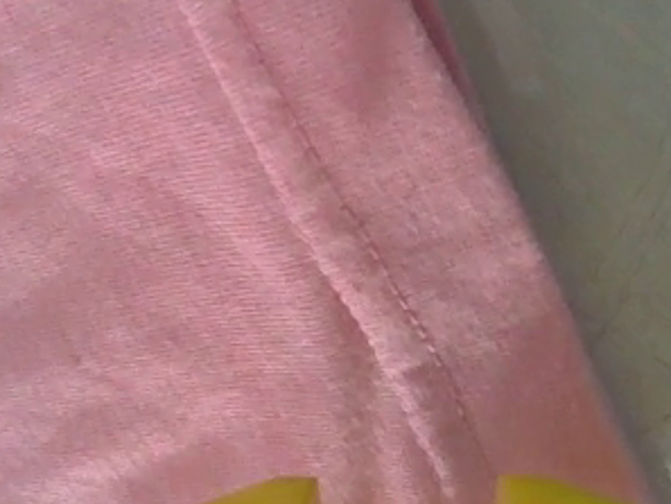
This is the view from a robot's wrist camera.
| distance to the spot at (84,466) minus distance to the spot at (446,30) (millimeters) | 33 |
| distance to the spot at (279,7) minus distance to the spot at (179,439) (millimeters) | -33 |
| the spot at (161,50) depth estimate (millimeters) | 95 |
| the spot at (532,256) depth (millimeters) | 93 |
